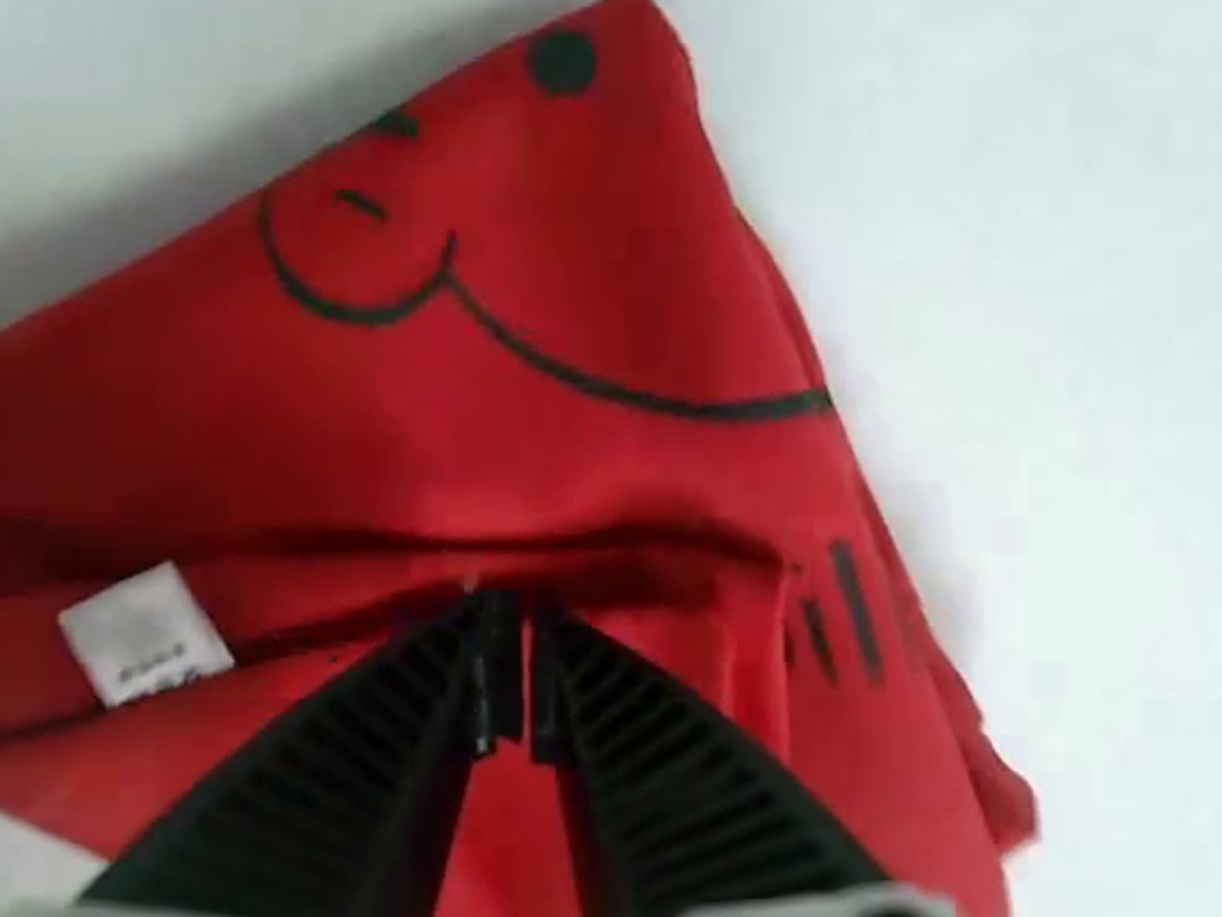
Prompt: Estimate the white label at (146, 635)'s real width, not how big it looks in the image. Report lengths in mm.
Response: 18

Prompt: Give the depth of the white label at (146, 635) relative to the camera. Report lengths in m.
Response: 0.143

